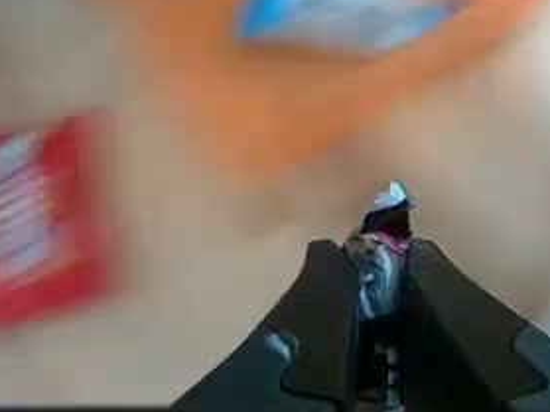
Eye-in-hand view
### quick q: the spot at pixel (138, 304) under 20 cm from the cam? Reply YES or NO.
NO.

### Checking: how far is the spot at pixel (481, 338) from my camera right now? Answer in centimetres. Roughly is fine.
7 cm.

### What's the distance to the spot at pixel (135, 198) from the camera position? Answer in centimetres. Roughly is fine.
28 cm.

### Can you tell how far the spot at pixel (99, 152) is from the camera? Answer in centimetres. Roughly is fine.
29 cm.

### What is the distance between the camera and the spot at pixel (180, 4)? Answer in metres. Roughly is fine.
0.31 m.

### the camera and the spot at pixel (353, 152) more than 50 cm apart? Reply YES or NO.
NO.

